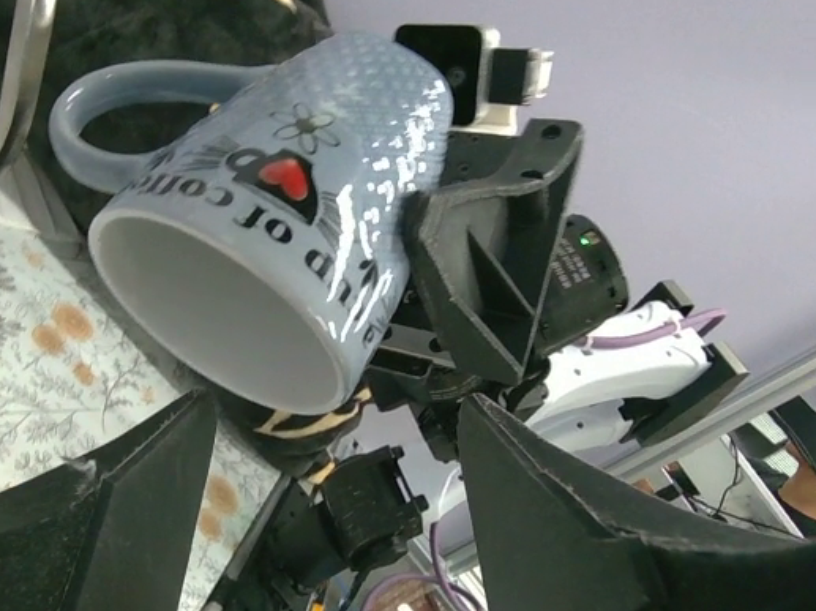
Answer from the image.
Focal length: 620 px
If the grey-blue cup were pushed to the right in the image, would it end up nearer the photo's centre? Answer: yes
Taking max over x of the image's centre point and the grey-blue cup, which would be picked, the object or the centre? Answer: the centre
